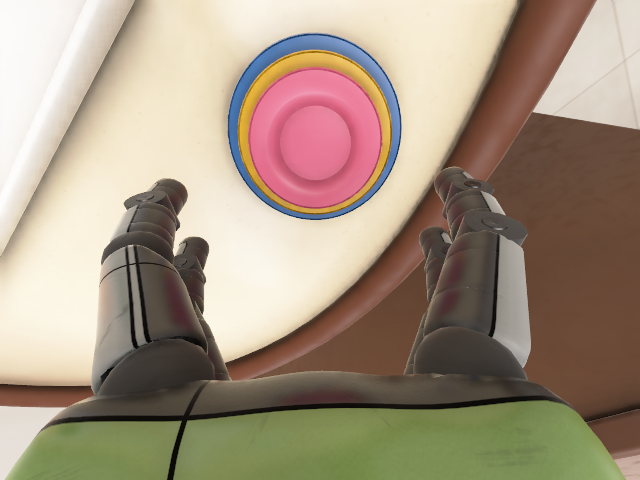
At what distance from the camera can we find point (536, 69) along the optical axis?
14.1 cm

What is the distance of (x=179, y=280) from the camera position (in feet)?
0.214

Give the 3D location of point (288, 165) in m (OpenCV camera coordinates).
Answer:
(-0.024, -0.056, 0.175)

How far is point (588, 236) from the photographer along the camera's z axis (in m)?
0.461

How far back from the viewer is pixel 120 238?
2.89 inches

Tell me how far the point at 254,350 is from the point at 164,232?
0.315 m

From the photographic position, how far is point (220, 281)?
26.3cm

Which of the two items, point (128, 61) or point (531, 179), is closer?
point (128, 61)

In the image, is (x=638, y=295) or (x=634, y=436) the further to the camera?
(x=638, y=295)

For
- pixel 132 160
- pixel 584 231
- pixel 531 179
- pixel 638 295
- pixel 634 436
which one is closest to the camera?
pixel 132 160

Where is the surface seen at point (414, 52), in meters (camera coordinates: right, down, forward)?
(0.061, -0.122, 0.151)

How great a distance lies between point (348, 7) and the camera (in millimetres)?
138

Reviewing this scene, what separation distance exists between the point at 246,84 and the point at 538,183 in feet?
2.478

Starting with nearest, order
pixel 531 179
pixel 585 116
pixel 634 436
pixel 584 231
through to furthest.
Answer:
pixel 634 436
pixel 584 231
pixel 531 179
pixel 585 116

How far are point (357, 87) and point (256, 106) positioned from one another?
0.063 meters

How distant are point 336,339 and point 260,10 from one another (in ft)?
2.747

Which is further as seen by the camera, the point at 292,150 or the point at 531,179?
the point at 531,179

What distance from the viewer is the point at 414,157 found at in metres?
0.190

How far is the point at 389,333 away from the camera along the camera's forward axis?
0.671 metres

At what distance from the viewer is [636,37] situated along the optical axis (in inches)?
28.74

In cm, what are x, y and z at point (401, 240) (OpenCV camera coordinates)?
(8.0, 0.0, 22.8)

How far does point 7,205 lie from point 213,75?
186 mm
